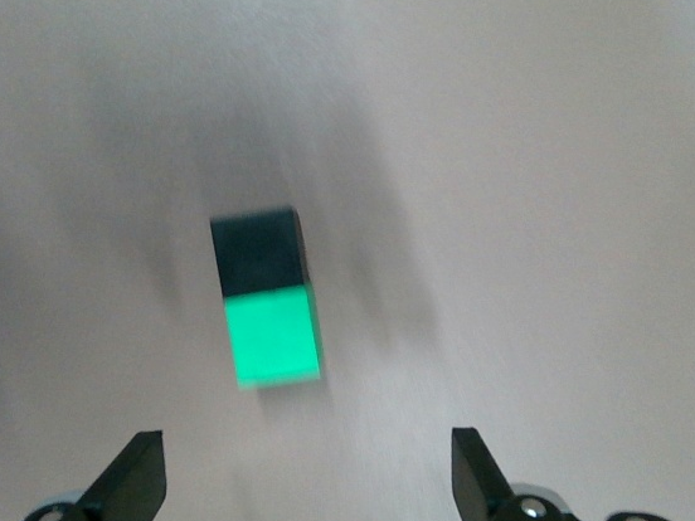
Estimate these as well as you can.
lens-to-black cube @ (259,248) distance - 0.194 m
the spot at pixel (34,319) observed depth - 0.234 m
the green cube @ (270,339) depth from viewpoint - 0.192 m
